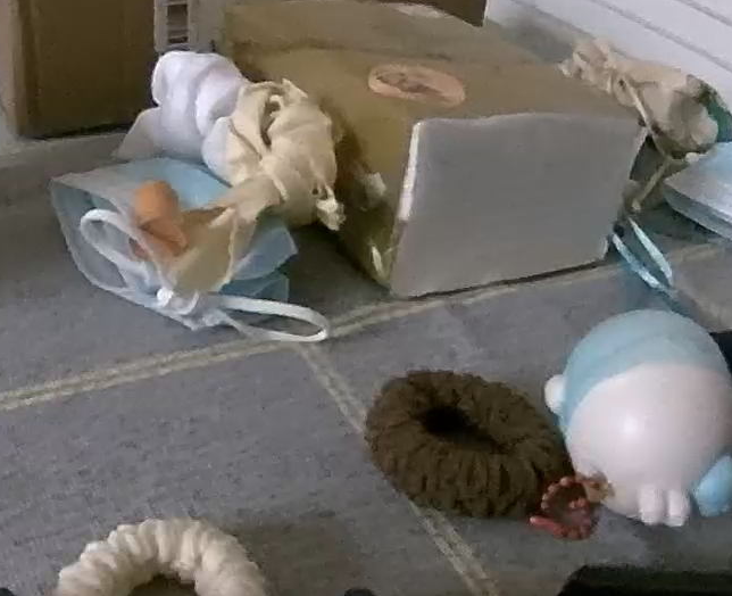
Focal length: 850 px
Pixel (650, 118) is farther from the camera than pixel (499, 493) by 18.7 centimeters.
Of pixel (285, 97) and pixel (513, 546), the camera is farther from pixel (285, 97).
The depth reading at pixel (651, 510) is 17.9 centimeters.
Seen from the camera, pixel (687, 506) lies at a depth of 17.9 centimeters.
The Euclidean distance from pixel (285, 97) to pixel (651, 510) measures 15.6 centimeters.
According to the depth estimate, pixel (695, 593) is 14.4 centimeters from the camera.
